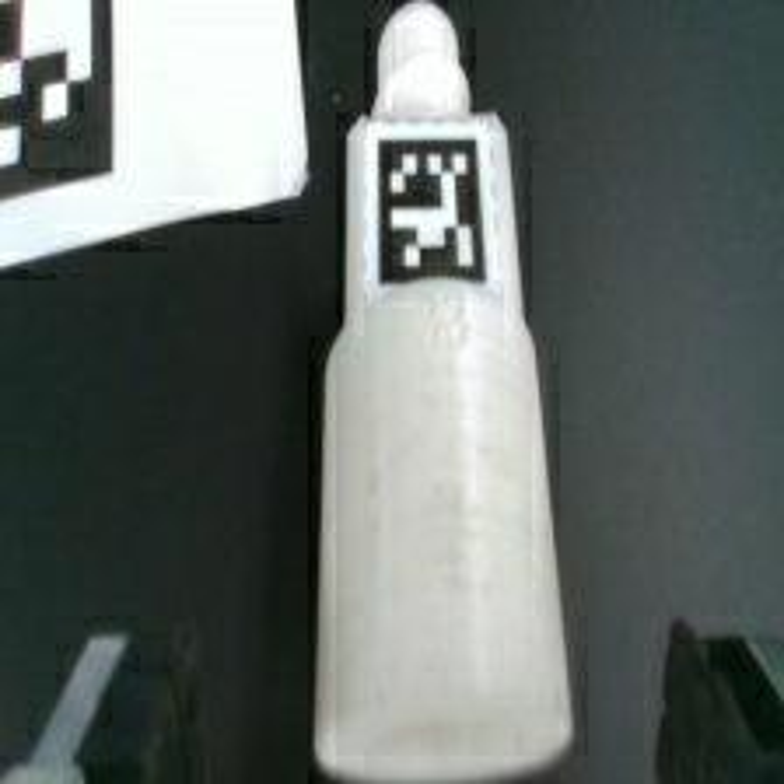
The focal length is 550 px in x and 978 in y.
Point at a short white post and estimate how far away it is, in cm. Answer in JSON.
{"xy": [439, 439], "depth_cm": 8.5}
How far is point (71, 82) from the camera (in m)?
0.144
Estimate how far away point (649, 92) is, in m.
0.151
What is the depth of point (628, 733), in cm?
12.0
